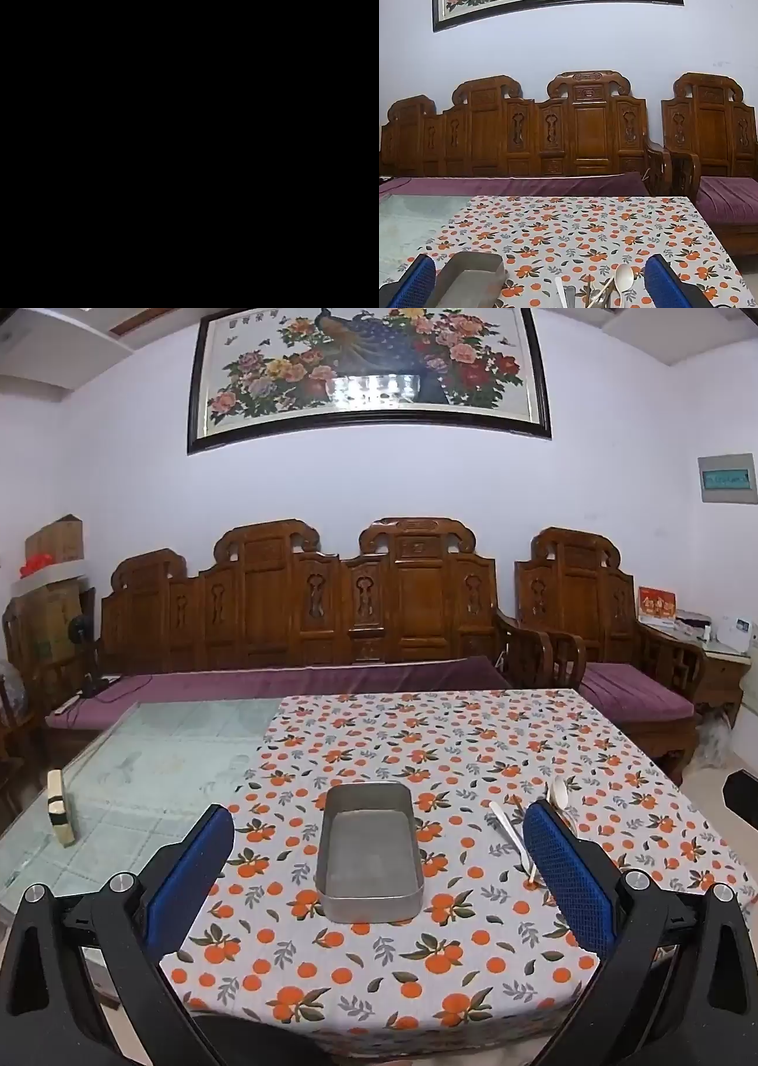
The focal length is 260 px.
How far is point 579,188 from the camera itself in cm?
136.1

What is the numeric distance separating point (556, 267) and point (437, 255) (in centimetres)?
32.3

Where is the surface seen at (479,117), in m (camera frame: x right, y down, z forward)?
(-0.606, -0.263, 1.698)

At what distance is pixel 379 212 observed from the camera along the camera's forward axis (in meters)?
0.86

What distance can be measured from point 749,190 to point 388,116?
8.720 feet

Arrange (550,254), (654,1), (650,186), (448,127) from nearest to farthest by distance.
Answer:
(550,254)
(650,186)
(654,1)
(448,127)

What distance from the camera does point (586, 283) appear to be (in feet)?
1.60

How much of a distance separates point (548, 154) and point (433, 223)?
941 millimetres

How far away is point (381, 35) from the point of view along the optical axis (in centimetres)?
171.7

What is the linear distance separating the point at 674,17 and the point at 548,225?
5.050 feet

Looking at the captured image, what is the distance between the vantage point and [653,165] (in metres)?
1.25

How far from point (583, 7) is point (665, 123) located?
0.92 metres

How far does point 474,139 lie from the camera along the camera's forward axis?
169.7 cm

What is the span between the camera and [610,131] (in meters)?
1.57

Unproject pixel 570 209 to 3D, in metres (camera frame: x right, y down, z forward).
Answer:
(0.007, 0.185, 0.854)

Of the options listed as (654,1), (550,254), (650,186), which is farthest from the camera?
(654,1)

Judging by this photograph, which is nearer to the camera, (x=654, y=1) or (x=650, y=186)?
(x=650, y=186)

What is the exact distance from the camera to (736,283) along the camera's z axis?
42.8 centimetres

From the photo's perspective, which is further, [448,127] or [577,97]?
[448,127]

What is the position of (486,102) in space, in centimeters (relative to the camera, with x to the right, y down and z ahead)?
(-55.4, -36.2, 168.6)

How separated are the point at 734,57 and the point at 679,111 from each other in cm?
62.0

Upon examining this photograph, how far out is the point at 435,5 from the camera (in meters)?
1.61

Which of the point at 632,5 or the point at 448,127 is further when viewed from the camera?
the point at 448,127
